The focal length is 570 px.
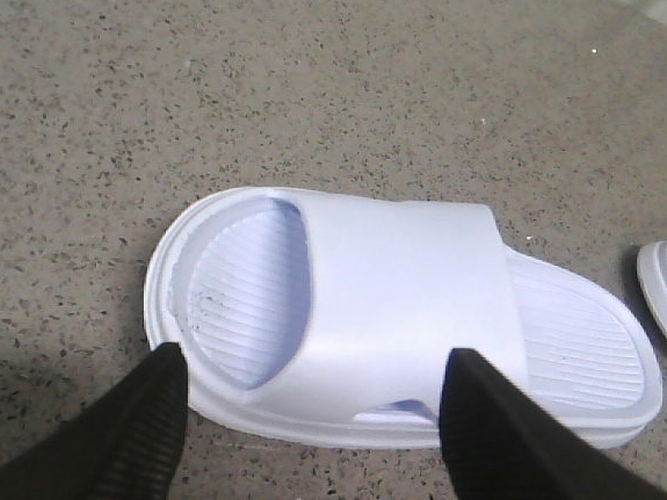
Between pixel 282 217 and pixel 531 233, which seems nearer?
pixel 282 217

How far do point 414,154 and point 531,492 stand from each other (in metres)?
0.247

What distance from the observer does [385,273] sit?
200mm

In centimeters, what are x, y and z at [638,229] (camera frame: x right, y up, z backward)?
(20.0, 1.4, -38.3)

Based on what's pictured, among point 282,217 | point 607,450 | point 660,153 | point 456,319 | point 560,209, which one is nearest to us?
point 456,319

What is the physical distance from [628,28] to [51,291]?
549mm

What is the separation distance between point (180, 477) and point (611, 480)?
0.145 metres

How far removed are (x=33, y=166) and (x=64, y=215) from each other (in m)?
0.022

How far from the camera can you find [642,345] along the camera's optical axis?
279 mm

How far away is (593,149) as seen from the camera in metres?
0.401

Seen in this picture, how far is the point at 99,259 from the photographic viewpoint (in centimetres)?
20.2

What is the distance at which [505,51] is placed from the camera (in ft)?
1.331

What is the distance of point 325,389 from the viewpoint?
0.593 feet

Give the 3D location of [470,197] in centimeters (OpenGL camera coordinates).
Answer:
(7.5, 2.9, -31.4)

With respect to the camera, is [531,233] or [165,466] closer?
[165,466]

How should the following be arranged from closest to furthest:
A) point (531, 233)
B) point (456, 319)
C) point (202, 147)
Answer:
1. point (456, 319)
2. point (202, 147)
3. point (531, 233)

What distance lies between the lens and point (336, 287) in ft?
0.621

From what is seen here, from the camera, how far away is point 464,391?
103 millimetres

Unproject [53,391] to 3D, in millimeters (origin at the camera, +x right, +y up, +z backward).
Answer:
(-86, -43, -178)

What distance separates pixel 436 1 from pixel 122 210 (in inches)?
11.08

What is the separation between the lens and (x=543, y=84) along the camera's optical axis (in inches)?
16.19

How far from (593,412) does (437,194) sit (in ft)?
0.407
